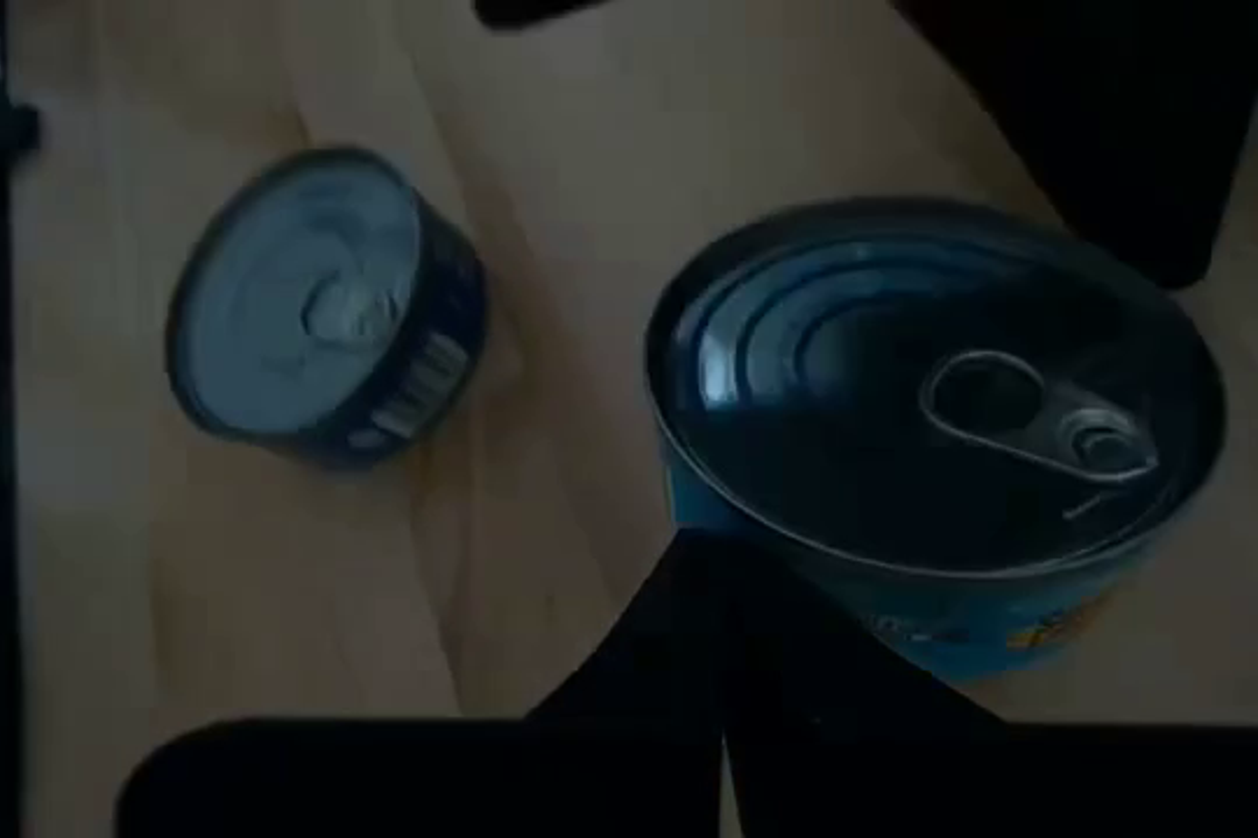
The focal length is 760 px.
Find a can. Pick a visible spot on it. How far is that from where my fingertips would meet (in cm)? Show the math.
Where the fingertips would meet: at (712, 550), depth ≈ 10.9 cm
Can: at (937, 392), depth ≈ 11.2 cm
Ahead = object depth - fingertip depth = 11.2 - 10.9 = 0.3 cm
Right of the fingertips ≈ 3.4 cm
Down from the fingertips ≈ -2.3 cm
Distance = √(ahead² + right² + down²) = √(0.3² + 3.4² + (-2.3)²) = 4.1 cm
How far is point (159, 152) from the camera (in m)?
0.30
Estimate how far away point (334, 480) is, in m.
0.22
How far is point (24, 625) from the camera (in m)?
0.24
